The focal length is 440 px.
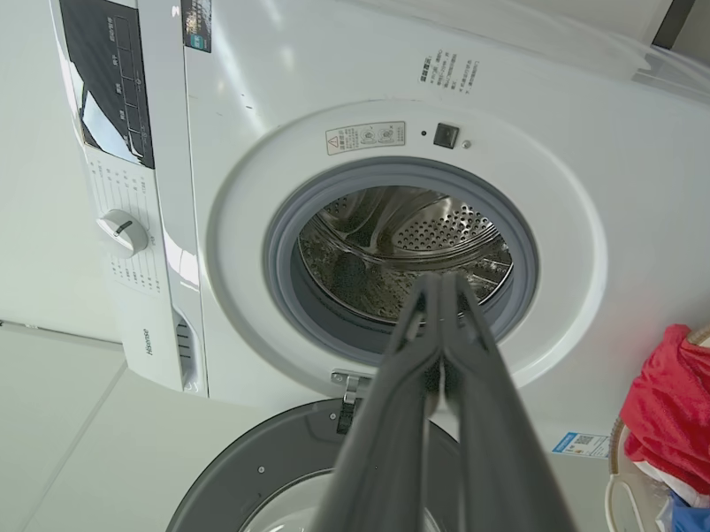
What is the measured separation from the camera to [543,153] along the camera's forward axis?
16.29 inches

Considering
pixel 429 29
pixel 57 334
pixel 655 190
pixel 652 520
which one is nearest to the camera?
pixel 429 29

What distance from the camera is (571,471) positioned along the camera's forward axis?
0.905 m

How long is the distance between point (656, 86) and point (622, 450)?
478 mm

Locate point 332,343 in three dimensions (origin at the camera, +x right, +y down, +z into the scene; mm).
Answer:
(-31, 112, 652)

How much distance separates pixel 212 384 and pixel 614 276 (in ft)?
1.962

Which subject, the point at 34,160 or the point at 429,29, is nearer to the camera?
the point at 429,29

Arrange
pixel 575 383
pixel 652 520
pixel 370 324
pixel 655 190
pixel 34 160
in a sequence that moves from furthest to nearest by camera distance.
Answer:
pixel 34 160, pixel 370 324, pixel 575 383, pixel 652 520, pixel 655 190

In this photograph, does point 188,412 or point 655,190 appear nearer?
point 655,190

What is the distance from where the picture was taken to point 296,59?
0.389m

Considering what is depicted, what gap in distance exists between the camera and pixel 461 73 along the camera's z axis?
0.370 meters

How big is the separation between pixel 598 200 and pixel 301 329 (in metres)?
0.425

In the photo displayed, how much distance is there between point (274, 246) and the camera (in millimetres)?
545

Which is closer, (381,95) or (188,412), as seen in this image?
(381,95)

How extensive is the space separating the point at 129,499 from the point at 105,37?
1165 millimetres

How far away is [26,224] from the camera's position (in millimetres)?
1371

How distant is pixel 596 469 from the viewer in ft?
2.682

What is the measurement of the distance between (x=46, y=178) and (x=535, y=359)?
129.4cm

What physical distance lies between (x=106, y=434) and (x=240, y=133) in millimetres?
1225

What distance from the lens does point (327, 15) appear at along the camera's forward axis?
362mm

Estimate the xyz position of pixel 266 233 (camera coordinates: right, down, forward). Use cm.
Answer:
(-10.2, -3.9, 53.8)

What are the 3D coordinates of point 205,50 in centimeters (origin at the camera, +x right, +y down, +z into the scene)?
(-12.8, -18.7, 40.1)

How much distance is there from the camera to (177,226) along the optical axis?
53.5cm
